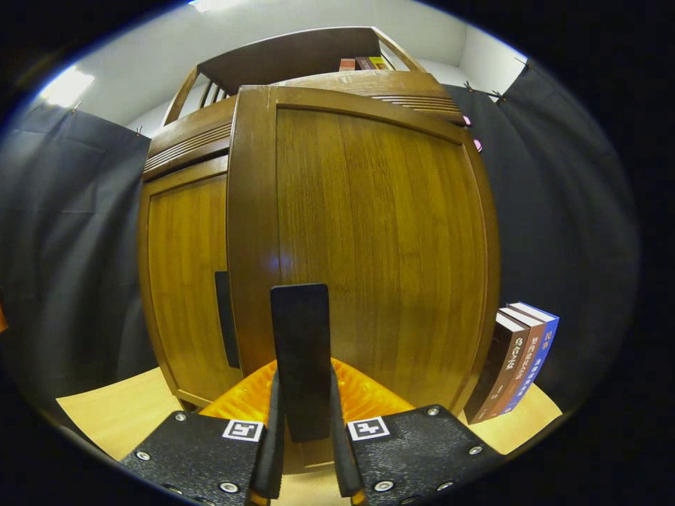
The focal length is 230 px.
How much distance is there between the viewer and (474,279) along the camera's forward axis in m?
0.204

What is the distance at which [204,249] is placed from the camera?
28.3cm

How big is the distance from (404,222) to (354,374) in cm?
13.6

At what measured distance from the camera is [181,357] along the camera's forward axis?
0.298 metres

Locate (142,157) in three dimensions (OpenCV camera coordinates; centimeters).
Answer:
(-118.1, -72.0, 88.4)

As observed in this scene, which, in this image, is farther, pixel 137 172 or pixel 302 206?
pixel 137 172

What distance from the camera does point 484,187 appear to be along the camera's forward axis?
21.8 cm

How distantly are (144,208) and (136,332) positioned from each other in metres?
0.929

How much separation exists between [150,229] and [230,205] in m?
0.295

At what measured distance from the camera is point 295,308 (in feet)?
0.368

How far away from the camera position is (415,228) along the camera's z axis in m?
0.187

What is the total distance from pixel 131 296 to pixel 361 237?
1190 mm

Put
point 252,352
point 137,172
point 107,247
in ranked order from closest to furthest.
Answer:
point 252,352 → point 107,247 → point 137,172

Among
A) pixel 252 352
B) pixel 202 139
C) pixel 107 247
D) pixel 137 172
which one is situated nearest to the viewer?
pixel 252 352

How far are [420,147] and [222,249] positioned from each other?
0.281 meters

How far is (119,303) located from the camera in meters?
0.656

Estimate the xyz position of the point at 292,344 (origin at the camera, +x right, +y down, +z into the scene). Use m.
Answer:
(-0.023, 0.056, 0.111)

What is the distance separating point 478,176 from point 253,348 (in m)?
0.302

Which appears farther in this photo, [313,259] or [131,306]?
[131,306]

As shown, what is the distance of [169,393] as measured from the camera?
0.394m

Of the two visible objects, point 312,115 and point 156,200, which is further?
point 156,200

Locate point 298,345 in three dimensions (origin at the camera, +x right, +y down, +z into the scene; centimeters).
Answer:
(-2.0, 5.7, 11.1)

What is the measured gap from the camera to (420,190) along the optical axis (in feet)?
0.628
